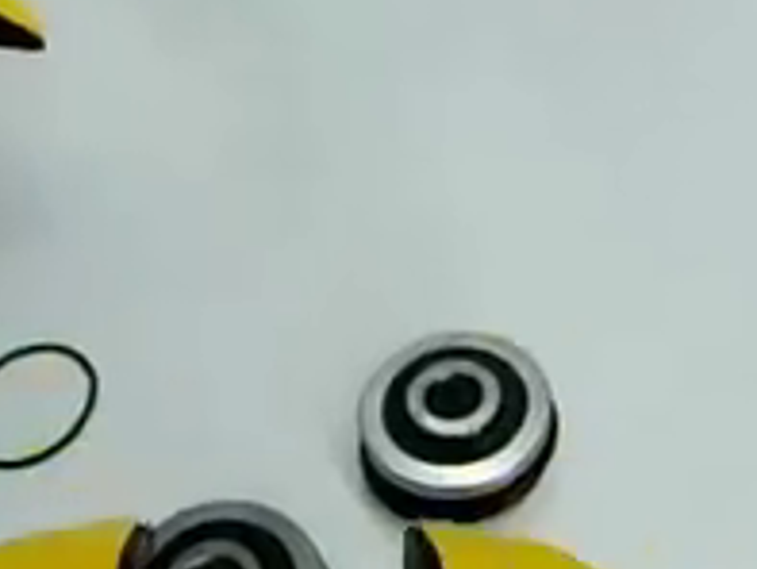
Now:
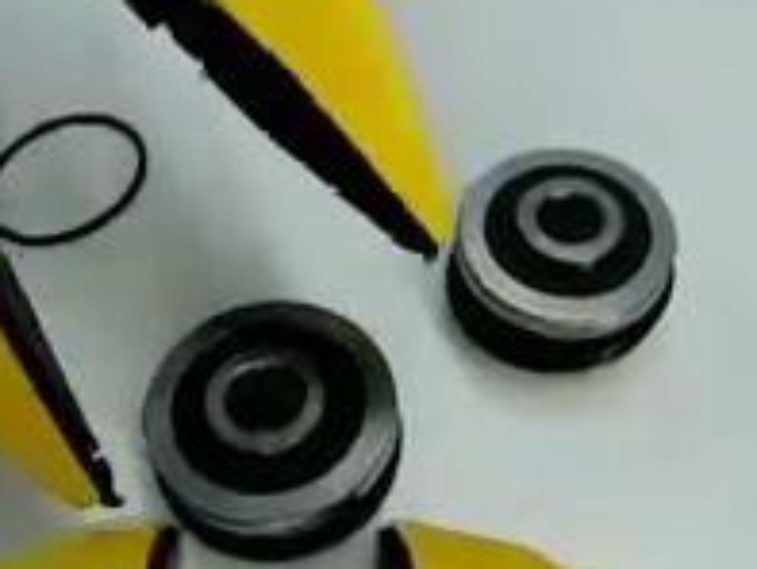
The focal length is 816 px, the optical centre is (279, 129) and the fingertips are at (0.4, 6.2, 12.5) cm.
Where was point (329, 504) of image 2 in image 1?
out of view
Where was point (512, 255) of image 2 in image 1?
[408, 437]
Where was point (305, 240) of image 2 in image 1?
[236, 436]
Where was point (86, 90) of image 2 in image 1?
[38, 322]
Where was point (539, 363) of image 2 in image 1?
[448, 517]
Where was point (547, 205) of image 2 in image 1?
[433, 388]
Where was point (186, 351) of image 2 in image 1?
[144, 548]
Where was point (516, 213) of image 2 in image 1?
[407, 400]
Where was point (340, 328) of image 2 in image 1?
[269, 519]
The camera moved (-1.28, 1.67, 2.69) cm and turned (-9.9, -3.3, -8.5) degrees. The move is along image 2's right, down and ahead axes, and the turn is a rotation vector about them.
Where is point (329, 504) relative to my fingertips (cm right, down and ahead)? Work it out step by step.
Match in image 1: out of view, so can't triangulate
Depth ≈ 11.1 cm
Right of the camera ≈ 0.7 cm
Down from the camera ≈ 5.5 cm
From the fingertips = (right, down, depth) - fingertips = (0.7, 5.5, 11.1) - (0.4, 6.2, 12.5) = (0.3, -0.7, -1.4) cm
Between the fingers? yes
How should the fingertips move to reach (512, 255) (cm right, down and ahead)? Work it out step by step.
Match in image 1: (408, 437)
Lens distortion: noticeable, but triangulation still works here
Without the rotation = (408, 437) rotated by (9.9, 3.3, 8.5) degrees = (414, 305)
Disparity in x = 414 - 512 = -98 px
Pixels from centre = 414 - 279 = 135 px
Depth = (focal length * move right - pixels from centre * move ahead) / disparity = (816 * (-1.28) - 135 * 2.69) / (-98) = (-1044.48 - 363.15) / (-98) = -1407.63 / (-98) = 14.4 cm
Right of the camera = (x - centre x) * depth / focal length = (512 - 279) * 14.4 / 816 = 4.1 cm
Down from the camera = (y - centre y) * depth / focal length = (255 - 129) * 14.4 / 816 = 2.2 cm
From the fingertips = (right, down, depth) - fingertips = (4.1, 2.2, 14.4) - (0.4, 6.2, 12.5) = (3.7, -4.0, 1.9) cm
Between the fingers? no
